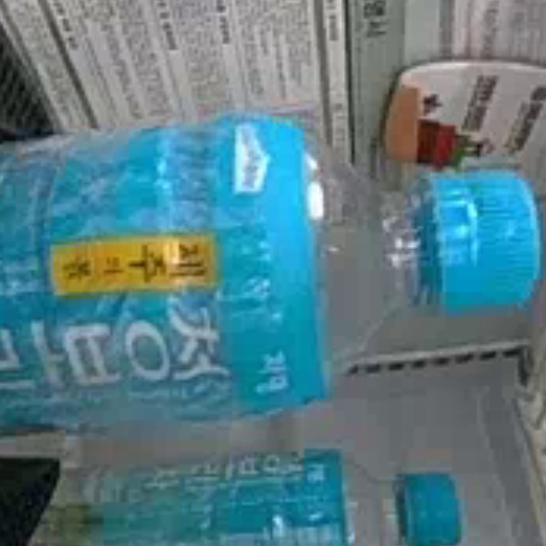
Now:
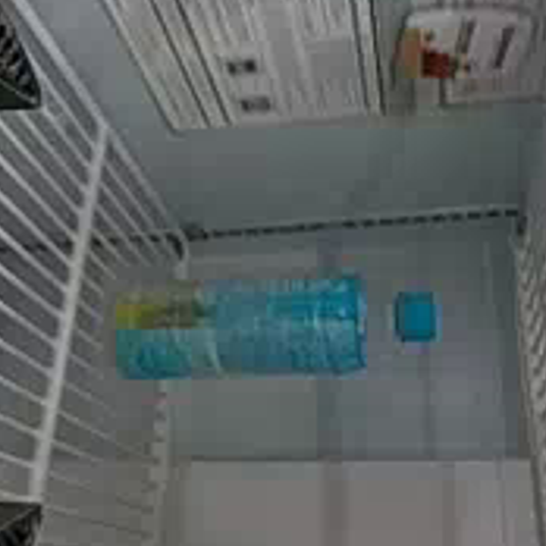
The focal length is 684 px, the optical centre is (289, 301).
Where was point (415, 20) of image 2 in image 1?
[412, 77]
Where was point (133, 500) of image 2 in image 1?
out of view
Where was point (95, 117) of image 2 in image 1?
out of view
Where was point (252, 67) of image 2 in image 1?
hidden
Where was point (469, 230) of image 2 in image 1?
[458, 378]
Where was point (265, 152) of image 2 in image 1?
hidden
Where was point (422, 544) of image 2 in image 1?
out of view
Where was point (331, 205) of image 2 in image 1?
hidden
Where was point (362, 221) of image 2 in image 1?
hidden
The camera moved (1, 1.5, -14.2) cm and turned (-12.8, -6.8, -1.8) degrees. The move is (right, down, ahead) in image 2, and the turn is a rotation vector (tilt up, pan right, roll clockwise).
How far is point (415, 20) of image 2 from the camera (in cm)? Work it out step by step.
In image 1: (412, 77)
Lens distortion: small
Without the rotation = (412, 77) rotated by (12.8, 6.8, 1.8) degrees = (528, -114)
Parallax in y = -114 - 20 = -134 px
Pixels from centre = -114 - 301 = -415 px
Depth = (focal length · move down - pixels from centre · move ahead) / parallax = (684 · 1.5 - (-415) · (-14.2)) / (-134) = (1026 - 5893) / (-134) = -4867 / (-134) = 36.3 cm
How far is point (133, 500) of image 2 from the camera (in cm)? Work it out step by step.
In image 1: out of view, so can't triangulate
Estimated depth ≈ 47.8 cm
